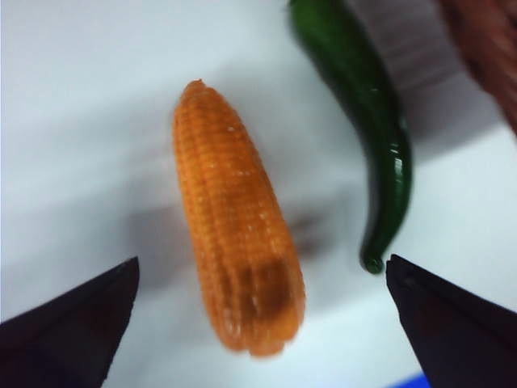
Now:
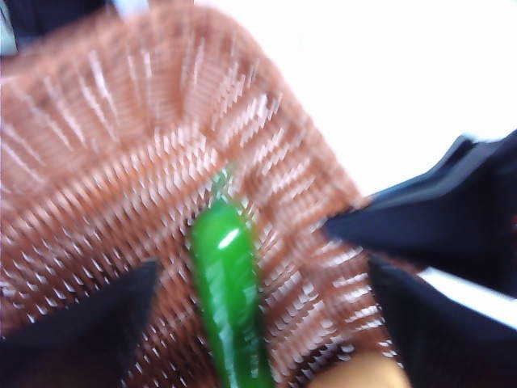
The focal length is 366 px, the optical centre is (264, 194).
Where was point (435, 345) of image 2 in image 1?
on the gripper
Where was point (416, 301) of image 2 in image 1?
on the gripper
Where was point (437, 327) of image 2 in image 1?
on the gripper
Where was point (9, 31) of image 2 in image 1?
out of view
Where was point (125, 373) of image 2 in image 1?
on the gripper
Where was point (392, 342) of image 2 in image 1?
on the gripper
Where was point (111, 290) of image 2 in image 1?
on the gripper
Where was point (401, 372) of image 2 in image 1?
on the gripper
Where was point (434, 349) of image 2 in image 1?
on the gripper
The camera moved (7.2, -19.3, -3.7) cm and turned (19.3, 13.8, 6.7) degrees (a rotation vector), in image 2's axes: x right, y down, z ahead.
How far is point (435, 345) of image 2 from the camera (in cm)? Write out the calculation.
Same point in image 1: it moves with the camera, so can't triangulate
Estimated depth ≈ 7.2 cm
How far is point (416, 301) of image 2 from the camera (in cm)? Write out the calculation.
Same point in image 1: it moves with the camera, so can't triangulate
Estimated depth ≈ 9.3 cm
